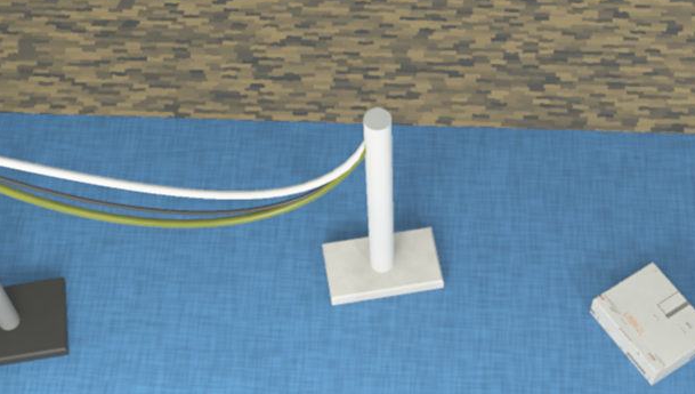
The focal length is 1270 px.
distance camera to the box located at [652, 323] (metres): 1.2
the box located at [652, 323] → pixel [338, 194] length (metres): 0.4
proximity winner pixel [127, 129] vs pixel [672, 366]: pixel [672, 366]
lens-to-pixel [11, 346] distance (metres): 1.2
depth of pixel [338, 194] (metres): 1.3
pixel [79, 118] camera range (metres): 1.4
